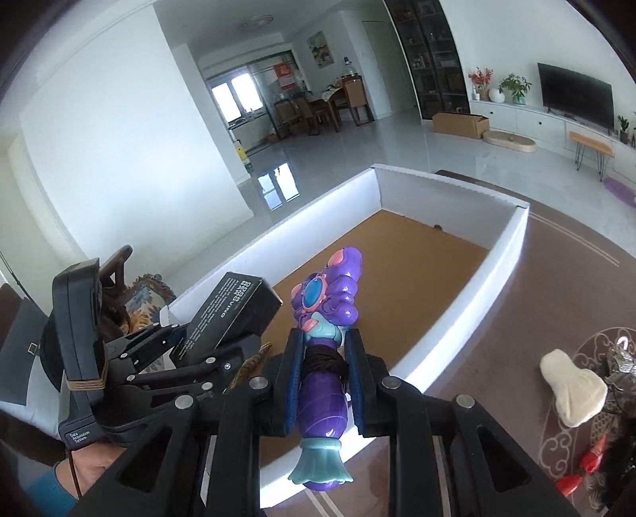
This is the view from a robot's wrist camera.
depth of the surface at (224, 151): 2.68 m
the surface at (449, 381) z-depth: 0.22 m
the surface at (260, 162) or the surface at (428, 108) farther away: The surface at (260, 162)
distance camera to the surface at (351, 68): 3.07 m
